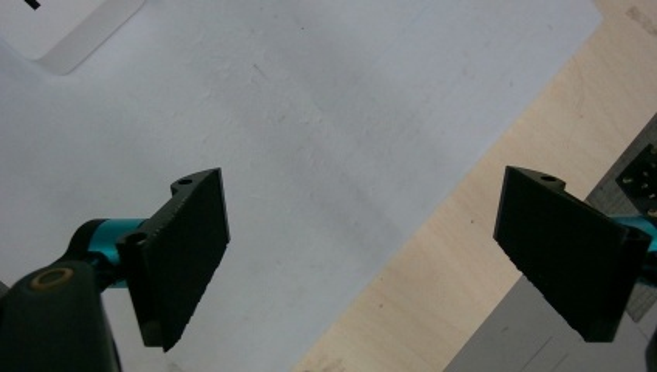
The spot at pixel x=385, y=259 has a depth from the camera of 280 millimeters.
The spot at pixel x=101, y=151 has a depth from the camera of 245 millimeters.
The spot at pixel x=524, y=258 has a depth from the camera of 92 millimeters.
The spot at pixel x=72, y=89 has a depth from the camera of 241 millimeters.
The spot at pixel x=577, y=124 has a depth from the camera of 327 millimeters.
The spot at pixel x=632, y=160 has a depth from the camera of 1038 millimeters.
